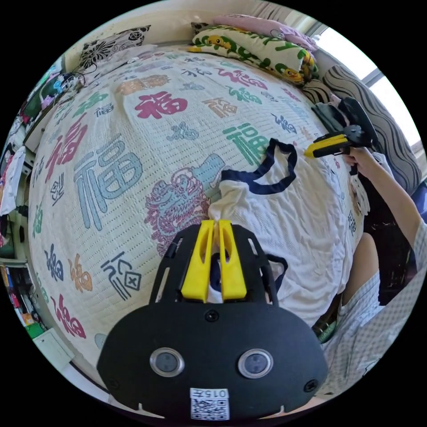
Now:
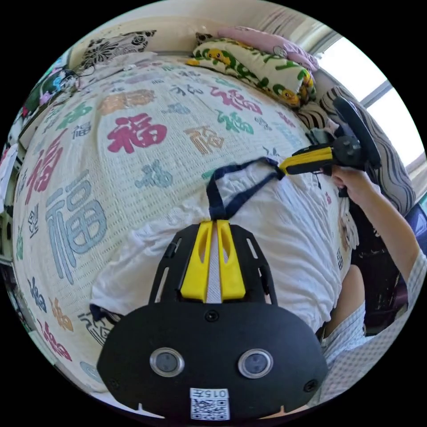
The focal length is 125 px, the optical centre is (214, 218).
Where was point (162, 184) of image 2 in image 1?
[190, 137]
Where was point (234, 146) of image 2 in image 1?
[246, 112]
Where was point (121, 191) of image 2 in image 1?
[154, 144]
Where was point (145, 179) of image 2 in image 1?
[175, 135]
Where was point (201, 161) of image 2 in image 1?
[220, 122]
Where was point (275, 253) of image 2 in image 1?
[292, 196]
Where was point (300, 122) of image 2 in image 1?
[305, 97]
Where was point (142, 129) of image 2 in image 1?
[165, 102]
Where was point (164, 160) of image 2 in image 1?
[189, 121]
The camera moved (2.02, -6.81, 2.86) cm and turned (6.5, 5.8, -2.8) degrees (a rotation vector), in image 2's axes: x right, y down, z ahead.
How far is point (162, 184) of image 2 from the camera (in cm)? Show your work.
Match in image 1: (190, 137)
Lens distortion: too large to triangulate
Estimated depth ≈ 16.3 cm
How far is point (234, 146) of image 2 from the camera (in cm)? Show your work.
Match in image 1: (246, 112)
Lens distortion: too large to triangulate
Estimated depth ≈ 22.0 cm
